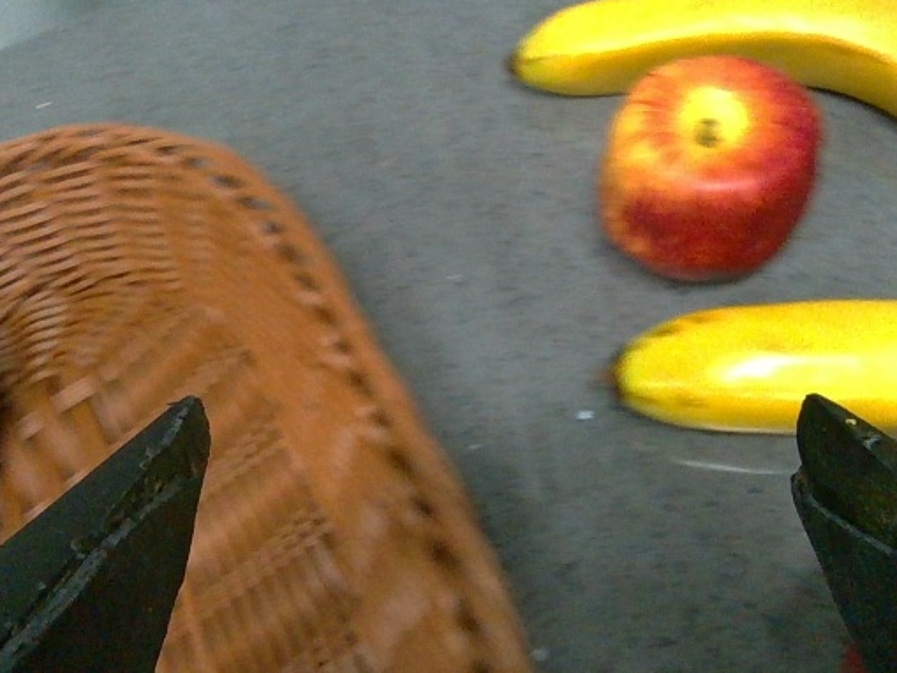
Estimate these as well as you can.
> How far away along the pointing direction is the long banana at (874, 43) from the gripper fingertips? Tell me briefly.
Close to 185 millimeters.
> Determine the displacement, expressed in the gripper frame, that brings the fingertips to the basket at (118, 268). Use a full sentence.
The gripper should go 130 millimeters to the left, 72 millimeters down and 161 millimeters forward.
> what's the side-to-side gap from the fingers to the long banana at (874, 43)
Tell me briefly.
It comes to 157 millimeters to the right.
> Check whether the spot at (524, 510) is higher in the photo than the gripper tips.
No.
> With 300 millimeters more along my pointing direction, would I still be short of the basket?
No
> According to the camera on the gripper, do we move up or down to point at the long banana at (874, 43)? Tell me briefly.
Up, in the image.
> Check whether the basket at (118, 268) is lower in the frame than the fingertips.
No.
